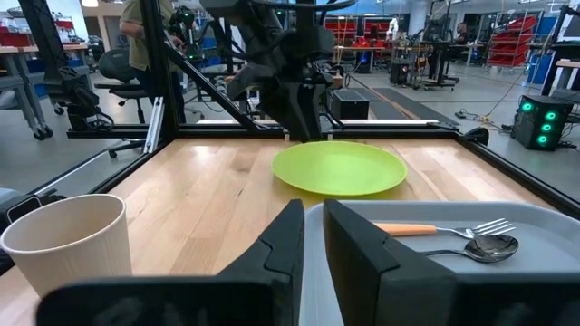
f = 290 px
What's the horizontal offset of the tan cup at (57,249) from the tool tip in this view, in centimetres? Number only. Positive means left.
+17.1
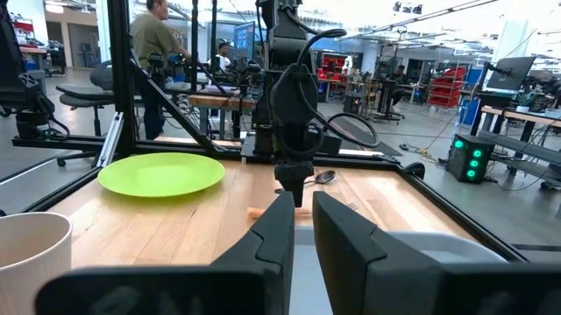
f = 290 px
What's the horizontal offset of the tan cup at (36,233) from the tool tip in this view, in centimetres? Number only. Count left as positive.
+22.4
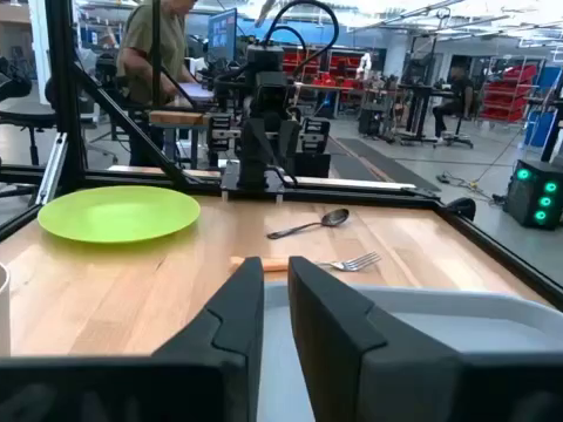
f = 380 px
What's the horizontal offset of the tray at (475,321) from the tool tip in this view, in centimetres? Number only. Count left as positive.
-24.0
